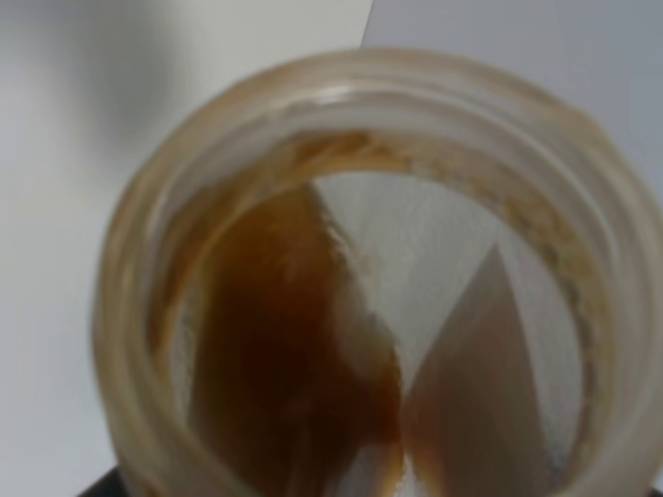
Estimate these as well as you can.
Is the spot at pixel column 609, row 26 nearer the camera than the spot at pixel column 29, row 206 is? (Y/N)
N
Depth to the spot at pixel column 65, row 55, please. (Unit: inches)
8.5 inches
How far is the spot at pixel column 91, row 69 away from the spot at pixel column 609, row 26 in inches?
15.3 inches
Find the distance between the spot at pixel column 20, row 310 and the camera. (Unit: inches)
8.9 inches
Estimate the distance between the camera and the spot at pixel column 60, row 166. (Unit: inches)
9.1 inches
